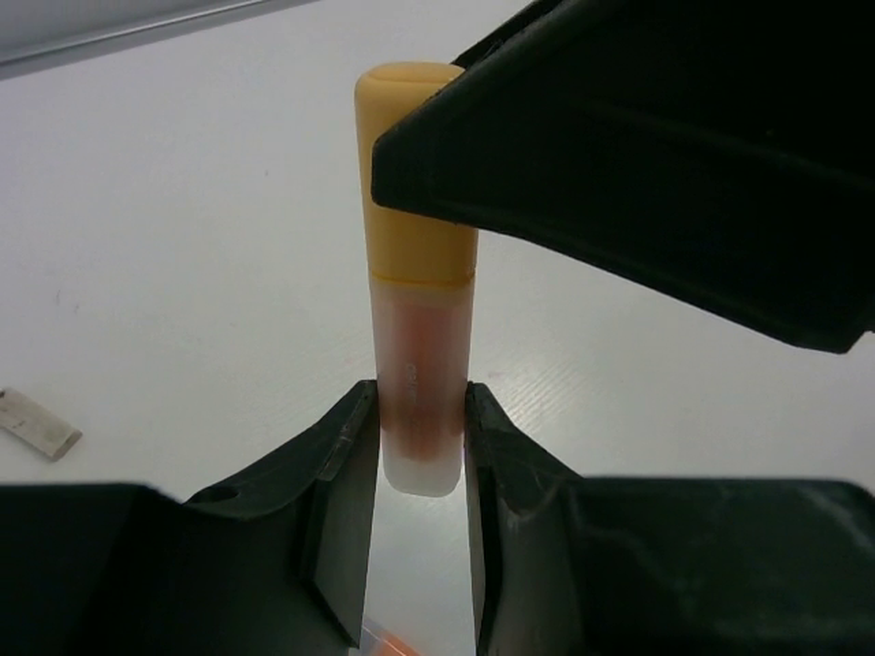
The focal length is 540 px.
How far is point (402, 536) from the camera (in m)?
0.343
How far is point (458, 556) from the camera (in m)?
0.344
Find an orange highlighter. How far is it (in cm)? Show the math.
Position in the image: (420, 256)
Opposite edges: (370, 283), (474, 275)
Apparent size = √((474 - 370)² + (283 - 275)²) = 104 px
Real size ≈ 2.2 cm
Depth = focal length × real size / apparent size = 540 × 2.2 / 104 = 11.4 cm
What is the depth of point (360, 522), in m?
0.110
